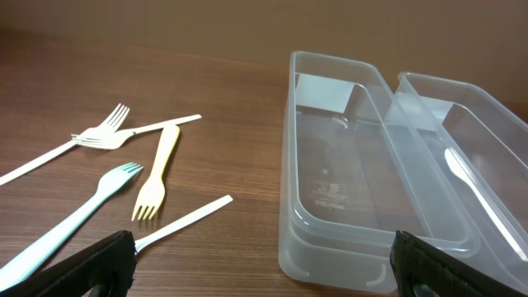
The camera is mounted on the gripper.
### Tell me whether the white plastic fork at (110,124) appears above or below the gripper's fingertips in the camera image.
The white plastic fork at (110,124) appears above the gripper's fingertips in the camera image.

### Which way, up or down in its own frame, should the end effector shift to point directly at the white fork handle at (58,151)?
In the gripper's frame, pointing straight at the white fork handle at (58,151) requires the gripper to move down.

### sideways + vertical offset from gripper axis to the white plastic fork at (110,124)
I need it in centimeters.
Move the gripper 20.6 centimeters to the left and 5.5 centimeters down.

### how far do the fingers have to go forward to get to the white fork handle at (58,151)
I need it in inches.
I'd say 8.2 inches.

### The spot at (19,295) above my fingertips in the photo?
No.

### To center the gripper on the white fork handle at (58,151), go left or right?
Left, I think.

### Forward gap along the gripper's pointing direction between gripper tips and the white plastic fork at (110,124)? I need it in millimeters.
265 millimeters ahead.

